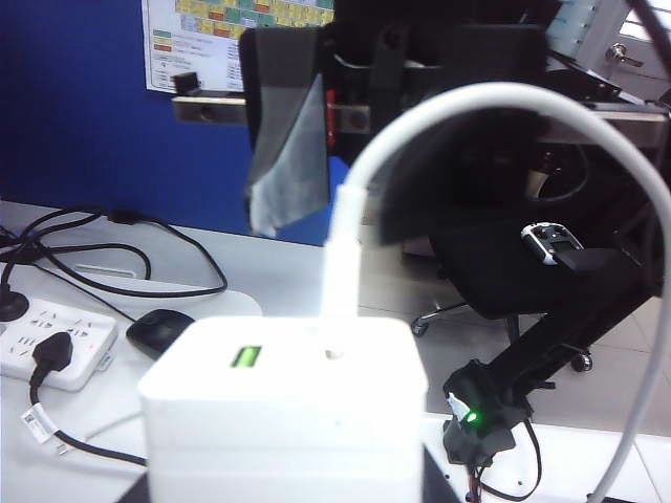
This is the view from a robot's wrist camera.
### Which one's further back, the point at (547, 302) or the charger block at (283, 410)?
From the camera's viewpoint, the farther of the point at (547, 302) and the charger block at (283, 410) is the point at (547, 302).

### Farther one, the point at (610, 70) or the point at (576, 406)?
Between the point at (610, 70) and the point at (576, 406), the one lying at greater depth is the point at (610, 70).

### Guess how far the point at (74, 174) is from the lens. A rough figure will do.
The point at (74, 174) appears at a camera distance of 75 centimetres.

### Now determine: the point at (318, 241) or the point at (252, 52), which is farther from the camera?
From the camera's viewpoint, the farther of the point at (318, 241) and the point at (252, 52) is the point at (318, 241).

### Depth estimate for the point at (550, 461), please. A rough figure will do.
In this image, the depth of the point at (550, 461) is roughly 60 centimetres.

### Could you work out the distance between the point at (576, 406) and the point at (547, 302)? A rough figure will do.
Measured point to point, the point at (576, 406) and the point at (547, 302) are 50 centimetres apart.

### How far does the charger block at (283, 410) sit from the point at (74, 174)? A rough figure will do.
The distance of the point at (74, 174) from the charger block at (283, 410) is about 80 centimetres.

